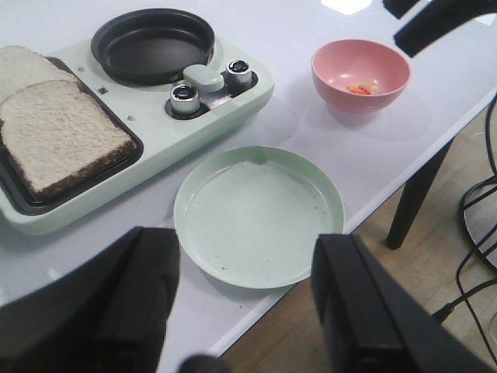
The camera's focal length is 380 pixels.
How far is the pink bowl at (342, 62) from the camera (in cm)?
52.2
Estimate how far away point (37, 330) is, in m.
0.065
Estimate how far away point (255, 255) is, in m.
0.396
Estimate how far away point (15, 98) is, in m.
0.392
